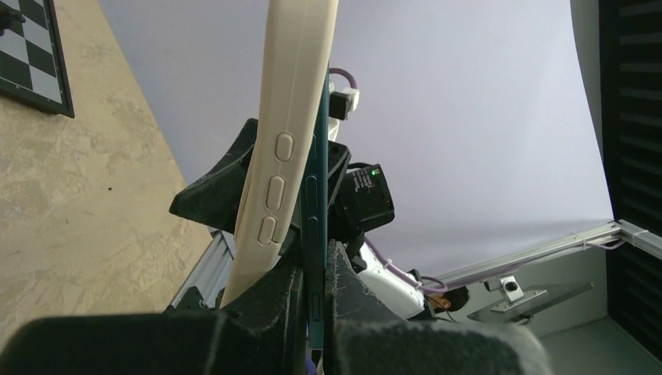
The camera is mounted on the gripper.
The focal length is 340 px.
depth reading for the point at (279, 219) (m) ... 0.092
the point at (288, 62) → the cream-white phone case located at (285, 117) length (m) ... 0.012
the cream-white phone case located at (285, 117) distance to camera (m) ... 0.078
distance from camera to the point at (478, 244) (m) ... 0.826
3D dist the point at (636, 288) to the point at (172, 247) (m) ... 3.433
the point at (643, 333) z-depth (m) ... 2.714
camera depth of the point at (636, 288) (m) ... 2.635
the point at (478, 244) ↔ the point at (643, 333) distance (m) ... 3.047
